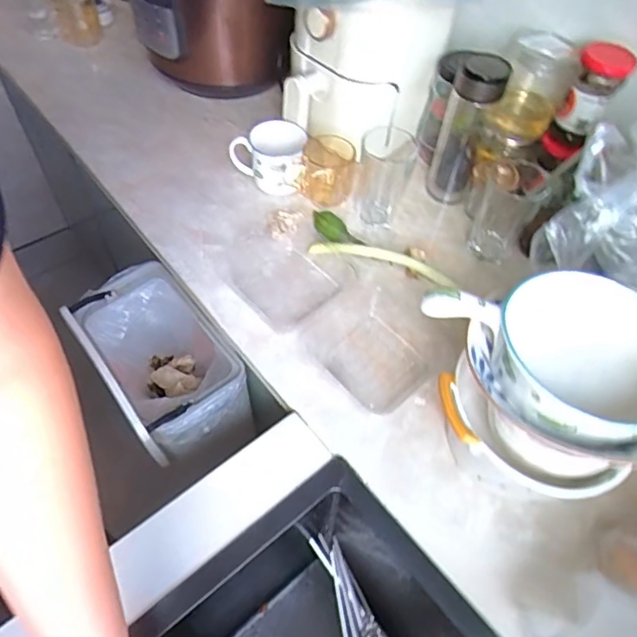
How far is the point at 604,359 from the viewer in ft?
1.469

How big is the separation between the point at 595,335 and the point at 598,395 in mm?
52

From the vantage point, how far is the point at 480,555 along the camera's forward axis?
489mm

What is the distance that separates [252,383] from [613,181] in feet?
1.673

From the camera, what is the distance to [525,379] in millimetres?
403

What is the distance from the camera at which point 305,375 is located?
58.4cm

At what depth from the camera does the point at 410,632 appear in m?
0.589

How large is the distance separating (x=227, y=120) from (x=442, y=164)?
1.177 ft

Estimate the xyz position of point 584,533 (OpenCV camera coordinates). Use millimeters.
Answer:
(257, 208, 500)

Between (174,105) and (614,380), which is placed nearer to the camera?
(614,380)

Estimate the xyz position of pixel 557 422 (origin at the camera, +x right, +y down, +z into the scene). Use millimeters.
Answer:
(184, 80, 398)

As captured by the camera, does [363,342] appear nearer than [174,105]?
Yes

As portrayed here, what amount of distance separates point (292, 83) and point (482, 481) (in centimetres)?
55.2

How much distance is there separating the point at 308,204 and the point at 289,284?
147mm

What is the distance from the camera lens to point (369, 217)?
0.731 m

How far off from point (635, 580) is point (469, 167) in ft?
1.709

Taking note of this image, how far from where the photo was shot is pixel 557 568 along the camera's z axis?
1.547ft

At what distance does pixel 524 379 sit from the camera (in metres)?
0.405

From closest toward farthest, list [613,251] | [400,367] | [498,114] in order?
1. [613,251]
2. [400,367]
3. [498,114]

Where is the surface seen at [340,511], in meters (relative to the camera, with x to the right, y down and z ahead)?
(0.026, 0.222, 0.595)

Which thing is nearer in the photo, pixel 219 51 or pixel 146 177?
pixel 146 177

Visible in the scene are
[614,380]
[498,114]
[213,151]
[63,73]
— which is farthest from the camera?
[63,73]

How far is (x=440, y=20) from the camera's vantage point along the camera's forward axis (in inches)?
24.71
